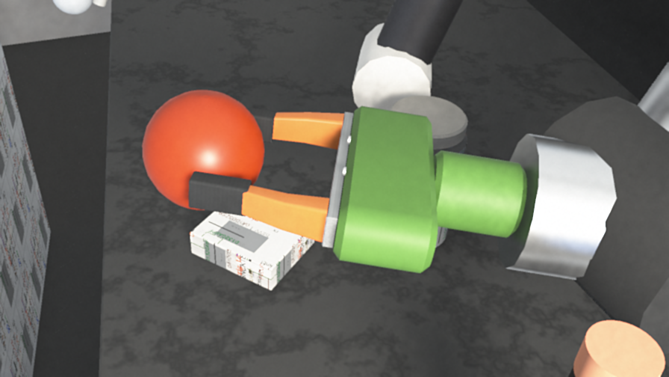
Estimate the distance from the camera to the ball at pixel 201,142.
1. 345 mm
2. 162 mm
Answer: 1
Distance of the box at pixel 248,247 from camera < 880 mm?
1. Yes
2. No
Answer: 1
Find which of the surface at 74,24 and the surface at 544,165 lies farther from the camera.
1. the surface at 74,24
2. the surface at 544,165
Answer: 1
From the surface at 544,165, how far is the ball at pixel 201,142?
1. 97 mm
2. 54 mm
3. 176 mm
Answer: 3
Let me know the depth of the surface at 425,158.
1. 114 mm
2. 673 mm
3. 372 mm
4. 206 mm
Answer: 3
